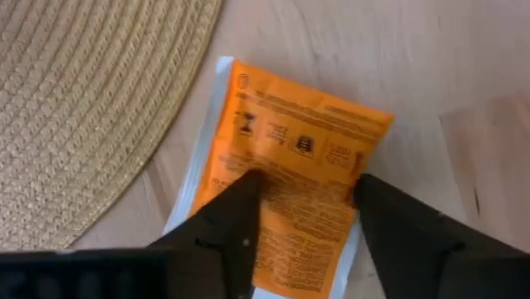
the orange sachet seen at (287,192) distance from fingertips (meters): 0.01
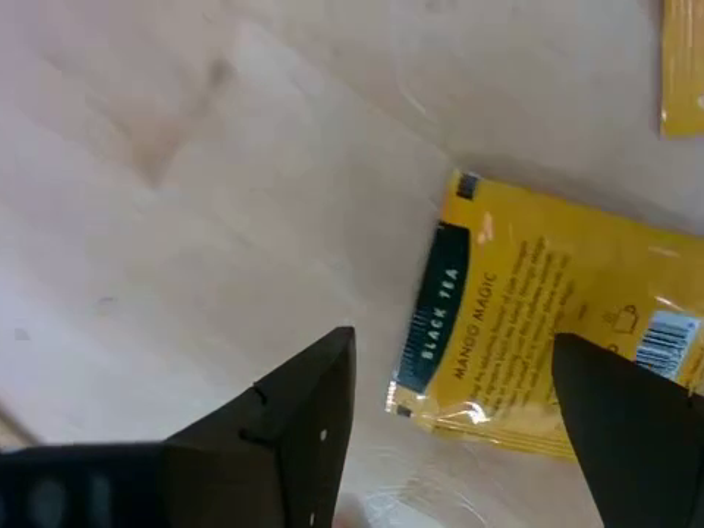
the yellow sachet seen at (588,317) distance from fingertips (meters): 0.03
